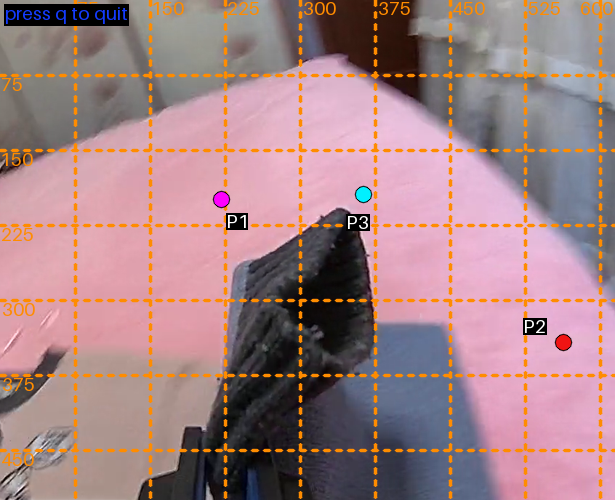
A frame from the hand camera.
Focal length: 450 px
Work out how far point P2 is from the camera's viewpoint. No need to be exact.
287 mm
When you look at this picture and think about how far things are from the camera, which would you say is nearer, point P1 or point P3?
point P3
